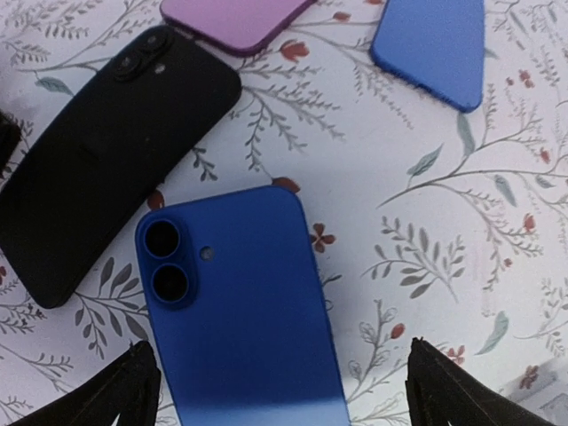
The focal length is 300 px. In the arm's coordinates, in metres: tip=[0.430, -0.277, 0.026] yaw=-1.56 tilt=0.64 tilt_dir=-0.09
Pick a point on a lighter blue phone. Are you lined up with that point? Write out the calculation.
Lighter blue phone: pixel (229, 271)
Spot straight below the gripper: (279, 348)
Error right in the image ~ -0.019 m
Error up in the image ~ 0.031 m
Image right, in the arm's axes = (cos(yaw), sin(yaw)) = (cos(-1.56), sin(-1.56)) = (0.011, -1.000)
Image up, in the arm's axes = (-sin(yaw), cos(yaw)) = (1.000, 0.011)
Move = error right * image right + error up * image up = -0.019 * (0.011, -1.000) + 0.031 * (1.000, 0.011) = (0.031, 0.019) m
Goal = tip + move = (0.430, -0.277) + (0.031, 0.019) = (0.461, -0.258) m
Distance to move = sqrt(0.031**2 + 0.019**2) = 0.036 m
Lined up (within 0.02 m)? 0.036 >= 0.02, so no
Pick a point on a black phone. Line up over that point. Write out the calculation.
Black phone: pixel (113, 144)
Spot straight below the gripper: (279, 348)
Error right in the image ~ -0.075 m
Error up in the image ~ 0.086 m
Image right, in the arm's axes = (cos(yaw), sin(yaw)) = (cos(-1.56), sin(-1.56)) = (0.011, -1.000)
Image up, in the arm's axes = (-sin(yaw), cos(yaw)) = (1.000, 0.011)
Move = error right * image right + error up * image up = -0.075 * (0.011, -1.000) + 0.086 * (1.000, 0.011) = (0.085, 0.076) m
Goal = tip + move = (0.430, -0.277) + (0.085, 0.076) = (0.515, -0.201) m
Distance to move = sqrt(0.085**2 + 0.076**2) = 0.114 m
Lined up to begin with (within 0.02 m)? 0.114 >= 0.02, so no
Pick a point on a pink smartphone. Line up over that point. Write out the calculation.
Pink smartphone: pixel (241, 27)
Spot straight below the gripper: (279, 348)
Error right in the image ~ -0.019 m
Error up in the image ~ 0.152 m
Image right, in the arm's axes = (cos(yaw), sin(yaw)) = (cos(-1.56), sin(-1.56)) = (0.011, -1.000)
Image up, in the arm's axes = (-sin(yaw), cos(yaw)) = (1.000, 0.011)
Move = error right * image right + error up * image up = -0.019 * (0.011, -1.000) + 0.152 * (1.000, 0.011) = (0.152, 0.021) m
Goal = tip + move = (0.430, -0.277) + (0.152, 0.021) = (0.582, -0.256) m
Distance to move = sqrt(0.152**2 + 0.021**2) = 0.153 m
Lined up to begin with (within 0.02 m)? 0.153 >= 0.02, so no
